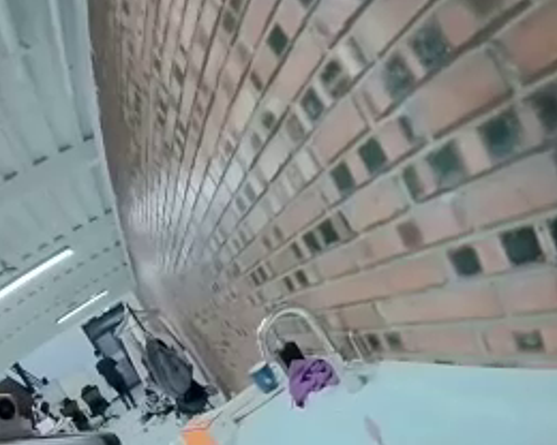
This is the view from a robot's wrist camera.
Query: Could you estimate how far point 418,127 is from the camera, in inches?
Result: roughly 15.2 inches
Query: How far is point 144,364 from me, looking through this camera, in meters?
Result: roughly 2.590 meters
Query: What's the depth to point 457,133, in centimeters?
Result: roughly 34.8 centimeters
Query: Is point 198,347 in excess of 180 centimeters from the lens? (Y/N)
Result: Y
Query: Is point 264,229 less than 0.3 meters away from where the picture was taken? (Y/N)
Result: N
